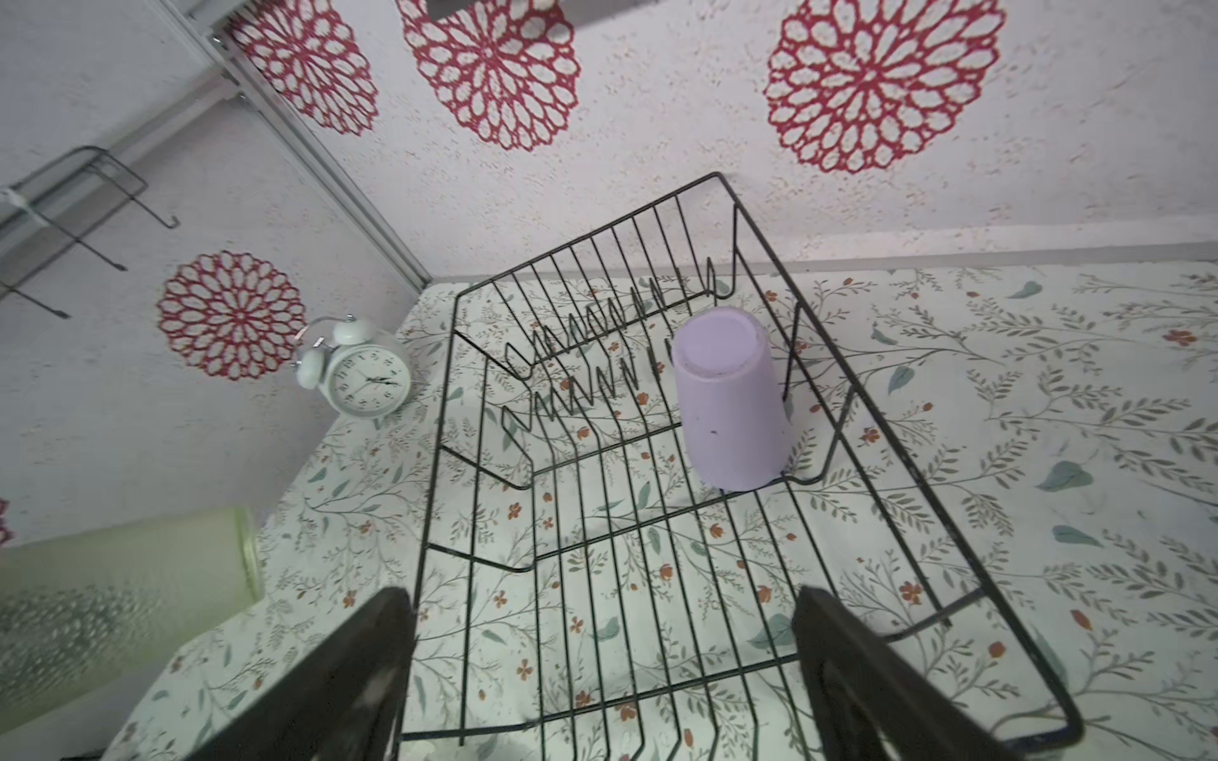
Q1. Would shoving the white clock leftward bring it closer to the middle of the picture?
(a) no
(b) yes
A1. a

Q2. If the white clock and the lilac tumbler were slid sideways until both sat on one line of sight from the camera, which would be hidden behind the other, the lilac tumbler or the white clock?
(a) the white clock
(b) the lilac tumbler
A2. a

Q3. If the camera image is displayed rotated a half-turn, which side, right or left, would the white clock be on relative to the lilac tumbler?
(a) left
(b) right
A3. b

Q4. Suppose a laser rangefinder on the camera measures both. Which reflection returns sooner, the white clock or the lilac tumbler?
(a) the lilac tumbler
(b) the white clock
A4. a

